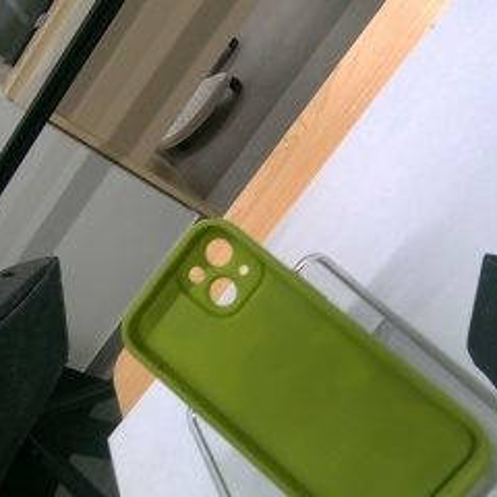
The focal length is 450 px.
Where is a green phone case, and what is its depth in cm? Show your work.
Pixel: (303, 390)
Endpoints: (248, 458), (357, 325)
Size in pixels = √((357 - 248)² + (458 - 325)²) = 172 px
Actual size ≈ 7.6 cm
Depth = focal length · actual size / size in pixels = 450 · 7.6 / 172 = 19.9 cm
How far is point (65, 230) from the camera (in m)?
1.353
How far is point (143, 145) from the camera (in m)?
1.371
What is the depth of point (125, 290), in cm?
153.7
